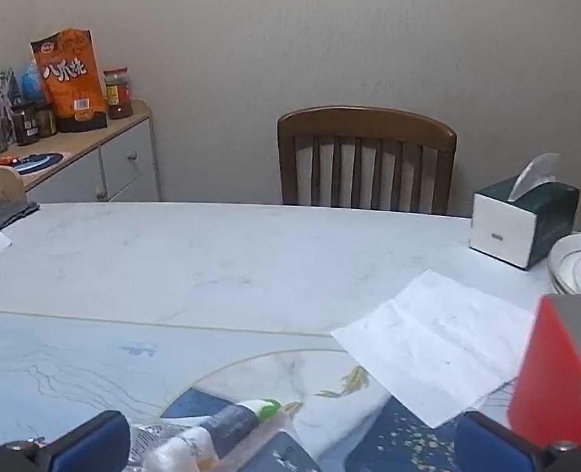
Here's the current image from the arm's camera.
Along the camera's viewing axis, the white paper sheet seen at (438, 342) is 0.44m out.
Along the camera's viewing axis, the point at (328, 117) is 1.26m out.
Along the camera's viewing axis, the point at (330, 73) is 1.26m out.
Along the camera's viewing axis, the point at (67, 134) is 1.18m out.
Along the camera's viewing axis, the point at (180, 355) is 0.44m out.
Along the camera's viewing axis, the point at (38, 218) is 0.75m out.
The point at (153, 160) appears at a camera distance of 1.39m.
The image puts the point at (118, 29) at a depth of 1.28m.
